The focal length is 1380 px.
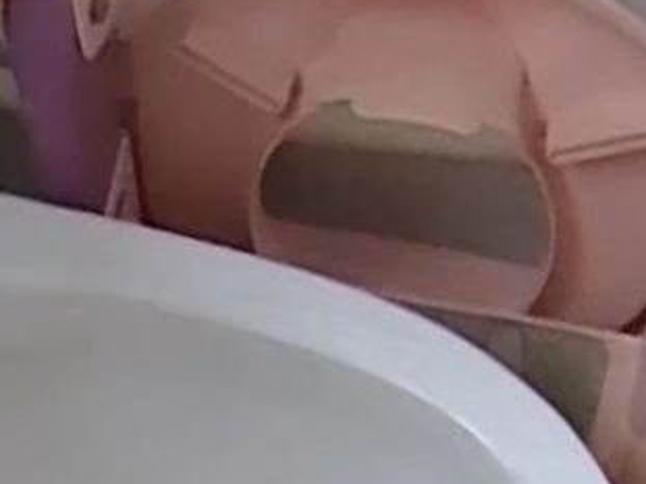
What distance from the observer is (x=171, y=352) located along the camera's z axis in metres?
0.662

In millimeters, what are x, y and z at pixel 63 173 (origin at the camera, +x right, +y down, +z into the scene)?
(-110, -29, 597)

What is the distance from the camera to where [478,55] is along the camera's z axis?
0.623 meters

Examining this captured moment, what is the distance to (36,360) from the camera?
665mm

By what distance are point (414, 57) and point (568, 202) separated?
107 mm

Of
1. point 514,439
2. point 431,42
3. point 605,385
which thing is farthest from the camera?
point 605,385

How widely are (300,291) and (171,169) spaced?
0.428 ft

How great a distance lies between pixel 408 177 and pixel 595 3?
0.989ft

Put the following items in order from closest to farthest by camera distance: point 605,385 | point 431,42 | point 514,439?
1. point 514,439
2. point 431,42
3. point 605,385

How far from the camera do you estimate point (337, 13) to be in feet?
2.070

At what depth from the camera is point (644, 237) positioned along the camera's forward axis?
67.0cm

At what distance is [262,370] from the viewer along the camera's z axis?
65.4 centimetres

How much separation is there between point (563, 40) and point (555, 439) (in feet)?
0.579

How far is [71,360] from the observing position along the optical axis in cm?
66.5

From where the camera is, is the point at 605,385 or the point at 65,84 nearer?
the point at 65,84

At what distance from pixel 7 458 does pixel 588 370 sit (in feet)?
0.953

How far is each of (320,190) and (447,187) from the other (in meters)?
0.087

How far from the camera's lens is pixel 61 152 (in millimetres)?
584

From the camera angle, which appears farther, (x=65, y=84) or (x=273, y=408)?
(x=273, y=408)

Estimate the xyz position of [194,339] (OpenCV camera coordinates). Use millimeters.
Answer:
(-61, 46, 661)

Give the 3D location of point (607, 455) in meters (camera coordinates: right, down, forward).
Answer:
(0.146, 0.110, 0.700)

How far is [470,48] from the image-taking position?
62.3cm
